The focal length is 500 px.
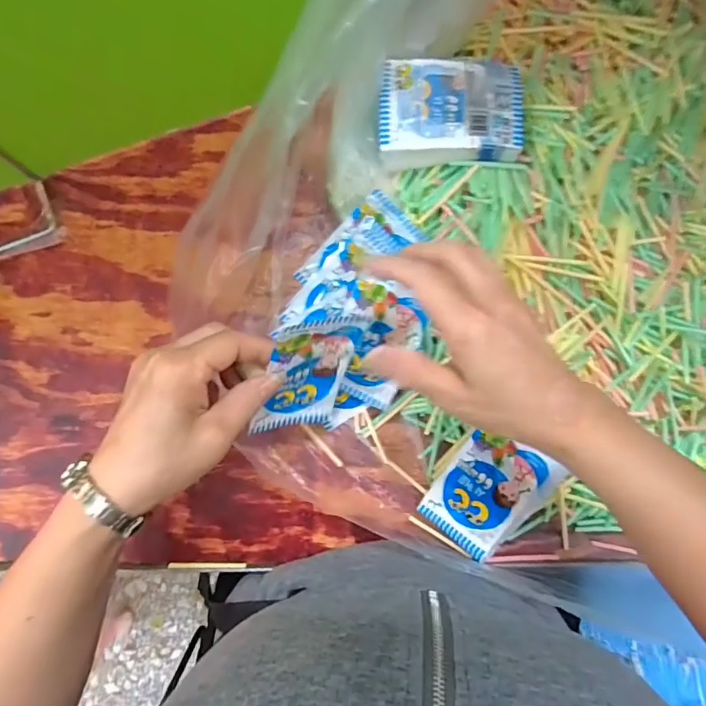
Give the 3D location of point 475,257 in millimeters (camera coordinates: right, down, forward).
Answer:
(72, -56, 296)

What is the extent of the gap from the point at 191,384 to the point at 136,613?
0.931 meters

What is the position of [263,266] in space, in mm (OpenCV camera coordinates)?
(-77, -74, 434)

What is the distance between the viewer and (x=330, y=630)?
222 mm

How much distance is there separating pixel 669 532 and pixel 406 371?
0.506 feet

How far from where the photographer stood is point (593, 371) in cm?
40.8

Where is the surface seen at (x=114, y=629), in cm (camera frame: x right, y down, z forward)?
(-46.3, 53.6, 97.9)

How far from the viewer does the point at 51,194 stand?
43.6 centimetres

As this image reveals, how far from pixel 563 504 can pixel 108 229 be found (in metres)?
0.451

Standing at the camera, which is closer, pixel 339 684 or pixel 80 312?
pixel 339 684

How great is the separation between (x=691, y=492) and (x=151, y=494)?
0.926 feet

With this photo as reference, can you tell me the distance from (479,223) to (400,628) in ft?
0.983

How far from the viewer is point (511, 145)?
37.3 centimetres

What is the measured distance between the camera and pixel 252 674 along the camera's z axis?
20.5 cm

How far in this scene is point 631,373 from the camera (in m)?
0.391

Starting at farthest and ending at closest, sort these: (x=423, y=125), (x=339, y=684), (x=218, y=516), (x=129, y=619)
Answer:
1. (x=129, y=619)
2. (x=218, y=516)
3. (x=423, y=125)
4. (x=339, y=684)

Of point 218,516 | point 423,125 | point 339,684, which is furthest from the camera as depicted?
point 218,516

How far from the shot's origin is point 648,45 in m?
0.384

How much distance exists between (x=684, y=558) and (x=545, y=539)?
0.182 meters

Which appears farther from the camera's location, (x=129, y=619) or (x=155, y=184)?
(x=129, y=619)

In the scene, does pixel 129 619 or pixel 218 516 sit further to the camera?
pixel 129 619

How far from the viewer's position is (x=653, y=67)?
38.4 centimetres

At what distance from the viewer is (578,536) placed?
1.409ft
